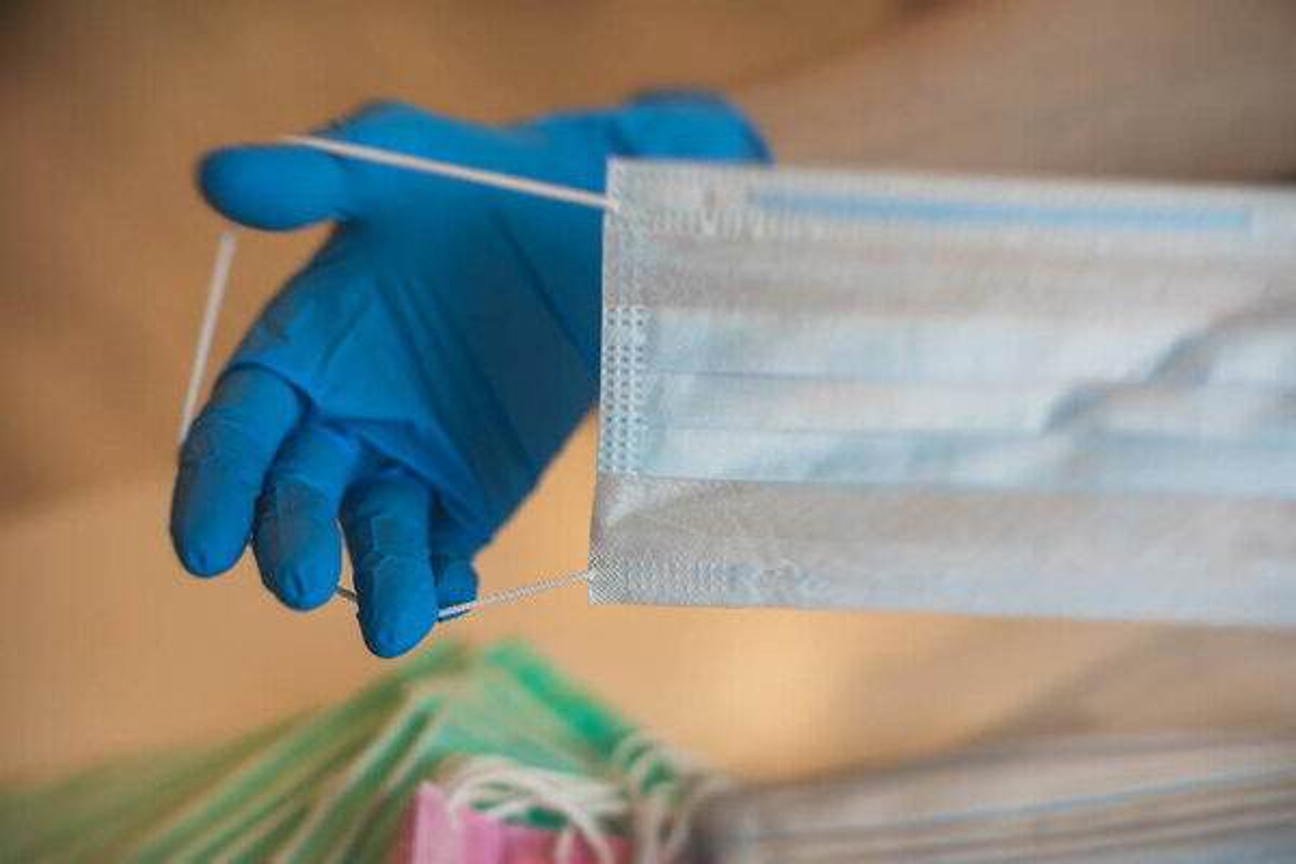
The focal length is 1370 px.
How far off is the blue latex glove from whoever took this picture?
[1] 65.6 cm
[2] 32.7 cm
2
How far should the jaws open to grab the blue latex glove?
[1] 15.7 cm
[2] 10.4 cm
2
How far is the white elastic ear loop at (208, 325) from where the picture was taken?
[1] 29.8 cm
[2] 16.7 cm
1
